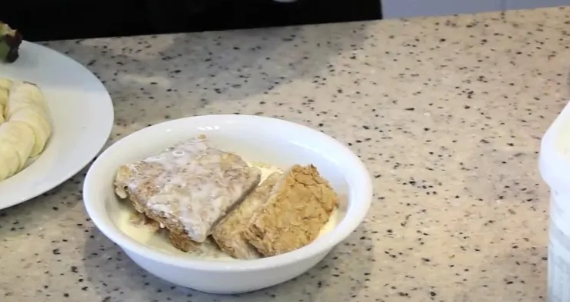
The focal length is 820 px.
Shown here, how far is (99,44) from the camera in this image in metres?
1.05

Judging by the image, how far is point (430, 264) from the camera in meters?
0.69

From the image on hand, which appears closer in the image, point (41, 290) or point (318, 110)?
point (41, 290)

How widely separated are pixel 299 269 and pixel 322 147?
0.47 feet

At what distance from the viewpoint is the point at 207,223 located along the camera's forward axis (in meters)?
0.65

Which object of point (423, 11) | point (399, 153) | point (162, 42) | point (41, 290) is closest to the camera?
point (41, 290)

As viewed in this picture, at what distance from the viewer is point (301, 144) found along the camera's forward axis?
2.47 feet

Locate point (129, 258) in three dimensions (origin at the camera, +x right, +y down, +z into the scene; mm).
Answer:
(-133, 92, 697)

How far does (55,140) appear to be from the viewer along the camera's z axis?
81 centimetres

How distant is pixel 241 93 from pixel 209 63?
9 cm

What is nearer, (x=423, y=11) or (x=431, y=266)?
(x=431, y=266)

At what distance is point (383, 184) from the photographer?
787 mm

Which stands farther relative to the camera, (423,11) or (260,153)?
(423,11)

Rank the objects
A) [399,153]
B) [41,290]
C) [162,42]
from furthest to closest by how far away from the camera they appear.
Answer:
[162,42] > [399,153] > [41,290]

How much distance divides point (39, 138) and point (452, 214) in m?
0.40

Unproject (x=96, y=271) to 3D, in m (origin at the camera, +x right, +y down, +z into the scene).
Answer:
(-0.16, 0.10, 0.68)

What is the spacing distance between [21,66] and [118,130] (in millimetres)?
175

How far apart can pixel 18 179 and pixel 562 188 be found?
1.56 ft

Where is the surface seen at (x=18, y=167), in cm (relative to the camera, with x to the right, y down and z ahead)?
(-25, 2, 77)

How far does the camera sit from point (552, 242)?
0.58m

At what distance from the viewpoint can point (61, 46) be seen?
1045 millimetres

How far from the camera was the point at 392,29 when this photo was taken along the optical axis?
1.08 metres

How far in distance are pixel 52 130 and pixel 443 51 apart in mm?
491
